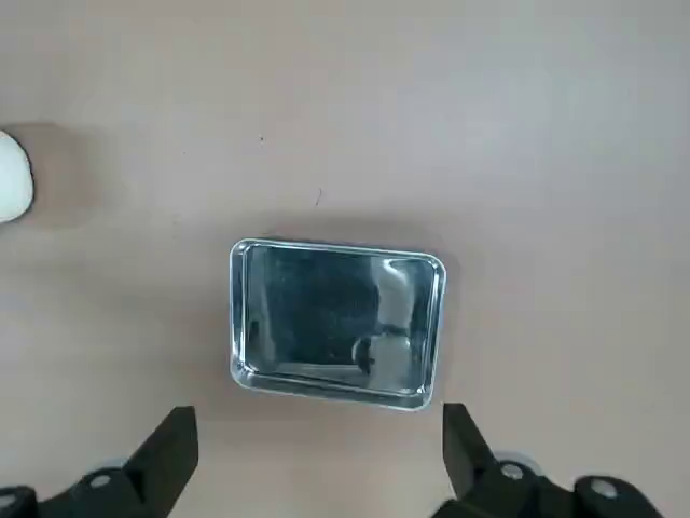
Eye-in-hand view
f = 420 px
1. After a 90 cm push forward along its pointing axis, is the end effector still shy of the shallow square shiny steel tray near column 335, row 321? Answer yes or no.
no
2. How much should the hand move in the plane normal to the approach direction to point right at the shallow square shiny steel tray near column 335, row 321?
left by 0.6 cm; down by 6.6 cm
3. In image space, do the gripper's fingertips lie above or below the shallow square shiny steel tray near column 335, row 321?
below
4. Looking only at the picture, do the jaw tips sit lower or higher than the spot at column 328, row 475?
higher
